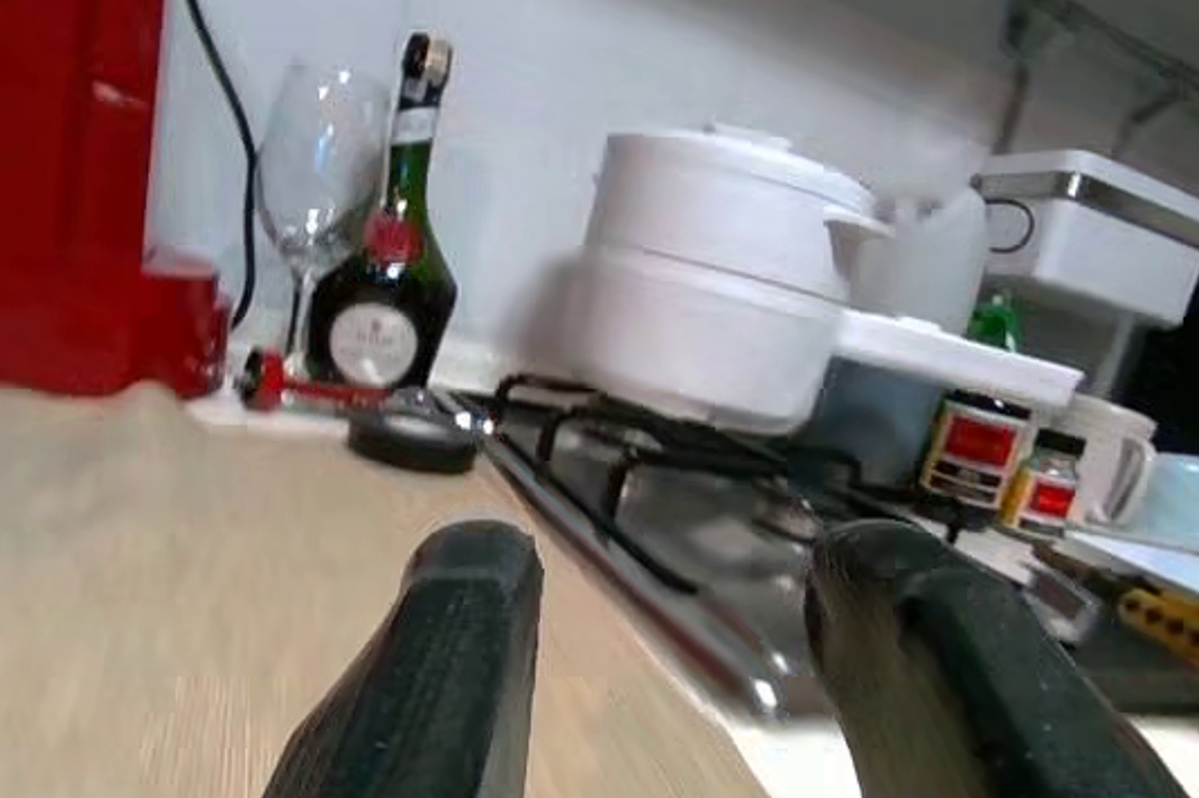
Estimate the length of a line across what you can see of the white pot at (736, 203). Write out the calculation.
True size ≈ 15.3 cm
Edges: (600, 173), (822, 223)
Apparent size = sqrt((822 - 600)^2 + (223 - 173)^2) = 228 px
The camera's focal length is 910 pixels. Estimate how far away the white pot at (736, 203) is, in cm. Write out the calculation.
Distance from the camera = focal length * true size / apparent size = 910 * 15.3 / 228 = 61.1 cm
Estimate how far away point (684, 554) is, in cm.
40.6
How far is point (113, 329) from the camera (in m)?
0.456
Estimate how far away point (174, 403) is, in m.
0.470
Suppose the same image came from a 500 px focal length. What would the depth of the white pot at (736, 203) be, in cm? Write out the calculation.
Distance from the camera = focal length * true size / apparent size = 500 * 15.3 / 228 = 33.6 cm
